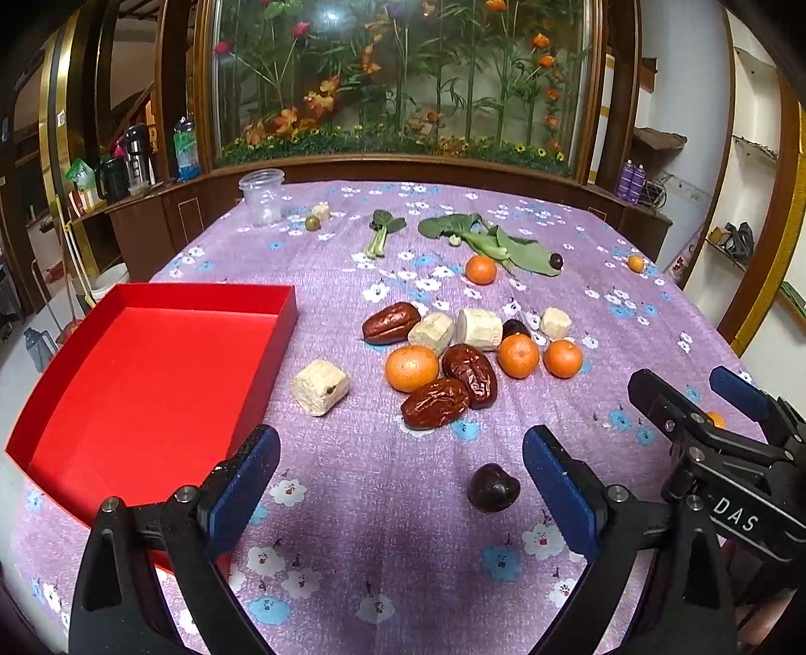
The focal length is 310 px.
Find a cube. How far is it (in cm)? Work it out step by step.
Location: (321, 386)
Opposite edges: (303, 369), (335, 403)
Apparent size = √((335 - 303)² + (403 - 369)²) = 47 px
Real size ≈ 3.0 cm
Depth = focal length × real size / apparent size = 310 × 3.0 / 47 = 19.8 cm
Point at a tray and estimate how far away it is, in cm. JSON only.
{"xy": [150, 382], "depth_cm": 19.1}
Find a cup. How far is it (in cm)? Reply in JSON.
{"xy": [262, 197], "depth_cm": 42.0}
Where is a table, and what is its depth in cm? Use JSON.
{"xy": [382, 504], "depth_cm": 15.4}
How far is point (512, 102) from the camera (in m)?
1.04
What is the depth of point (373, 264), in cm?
35.5
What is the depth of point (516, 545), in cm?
13.5
